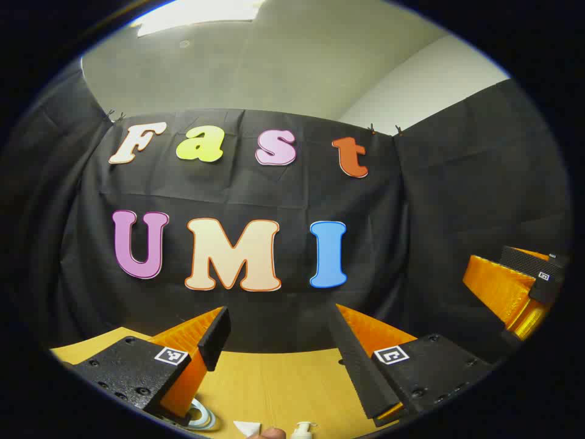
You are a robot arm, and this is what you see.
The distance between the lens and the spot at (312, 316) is 28.0 in.
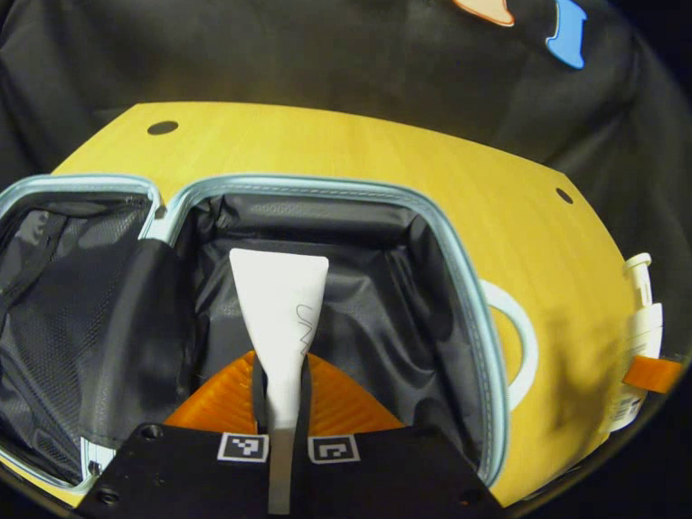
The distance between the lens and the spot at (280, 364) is 4.7 in.
